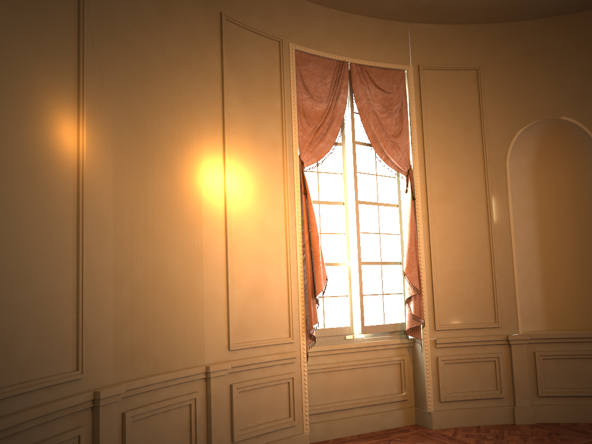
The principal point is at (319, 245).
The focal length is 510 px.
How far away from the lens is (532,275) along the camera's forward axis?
5.72 metres

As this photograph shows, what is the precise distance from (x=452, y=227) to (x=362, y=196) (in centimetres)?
102

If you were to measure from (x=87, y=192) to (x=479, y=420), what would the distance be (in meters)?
4.22

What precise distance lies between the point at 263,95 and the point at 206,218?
4.42 ft

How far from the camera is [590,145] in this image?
214 inches

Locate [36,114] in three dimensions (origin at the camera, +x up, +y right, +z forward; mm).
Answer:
(681, -1471, 2665)

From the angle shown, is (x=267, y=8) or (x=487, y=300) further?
(x=487, y=300)

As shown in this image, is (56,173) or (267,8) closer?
(56,173)

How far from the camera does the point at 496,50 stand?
558 cm

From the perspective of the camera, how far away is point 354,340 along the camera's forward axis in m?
5.12

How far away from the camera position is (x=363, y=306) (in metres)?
5.11

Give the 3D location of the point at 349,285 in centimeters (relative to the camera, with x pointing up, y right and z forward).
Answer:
(-40, 30, 516)

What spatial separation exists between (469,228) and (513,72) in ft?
5.82

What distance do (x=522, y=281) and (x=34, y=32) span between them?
16.4 ft

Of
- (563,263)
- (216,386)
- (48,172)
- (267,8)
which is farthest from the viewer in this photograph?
(563,263)

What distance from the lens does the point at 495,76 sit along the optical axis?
219 inches

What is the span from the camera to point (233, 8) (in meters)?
4.44

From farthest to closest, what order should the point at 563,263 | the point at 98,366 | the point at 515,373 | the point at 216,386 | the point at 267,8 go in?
1. the point at 563,263
2. the point at 515,373
3. the point at 267,8
4. the point at 216,386
5. the point at 98,366

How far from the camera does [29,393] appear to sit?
8.20ft

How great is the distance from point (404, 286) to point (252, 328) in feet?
6.20

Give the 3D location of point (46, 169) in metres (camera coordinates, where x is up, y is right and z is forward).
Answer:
(0.40, -1.45, 2.71)

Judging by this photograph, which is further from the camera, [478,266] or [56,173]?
[478,266]

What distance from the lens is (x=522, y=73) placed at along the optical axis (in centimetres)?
554
